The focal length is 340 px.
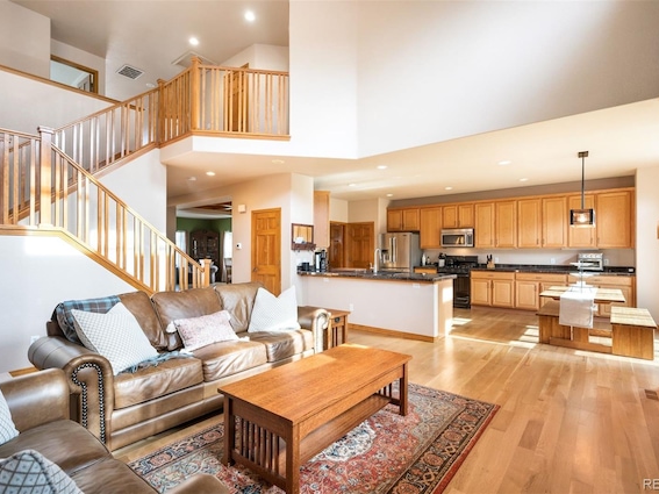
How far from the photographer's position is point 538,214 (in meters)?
6.48

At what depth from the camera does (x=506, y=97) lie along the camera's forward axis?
11.5 feet

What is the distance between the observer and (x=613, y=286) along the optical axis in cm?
554

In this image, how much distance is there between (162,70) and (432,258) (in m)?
7.36

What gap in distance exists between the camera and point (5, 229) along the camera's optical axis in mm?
3384

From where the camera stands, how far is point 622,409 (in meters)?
2.56

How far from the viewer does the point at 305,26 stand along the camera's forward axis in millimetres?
4687

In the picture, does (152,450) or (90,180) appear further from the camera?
(90,180)

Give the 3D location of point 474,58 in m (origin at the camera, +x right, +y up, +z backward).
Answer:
(1.64, 2.11, -3.73)

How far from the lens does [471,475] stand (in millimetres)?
1861

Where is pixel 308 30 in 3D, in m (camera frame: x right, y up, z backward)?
(-0.27, 2.97, -4.69)

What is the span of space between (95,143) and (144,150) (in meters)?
1.09

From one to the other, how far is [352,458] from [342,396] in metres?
0.45

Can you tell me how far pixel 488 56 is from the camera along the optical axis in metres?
3.64

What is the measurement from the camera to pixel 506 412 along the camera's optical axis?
2564 millimetres

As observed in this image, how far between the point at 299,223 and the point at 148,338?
334cm

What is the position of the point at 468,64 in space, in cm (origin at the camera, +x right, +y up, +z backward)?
(159, 207, -377)

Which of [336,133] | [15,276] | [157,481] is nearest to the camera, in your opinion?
[157,481]

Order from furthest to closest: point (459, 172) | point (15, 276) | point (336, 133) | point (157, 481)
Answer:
1. point (459, 172)
2. point (336, 133)
3. point (15, 276)
4. point (157, 481)

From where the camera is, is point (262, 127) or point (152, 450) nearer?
point (152, 450)

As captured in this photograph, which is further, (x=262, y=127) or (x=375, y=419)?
(x=262, y=127)

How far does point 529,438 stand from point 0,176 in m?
5.12

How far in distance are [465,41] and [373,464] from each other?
4240mm
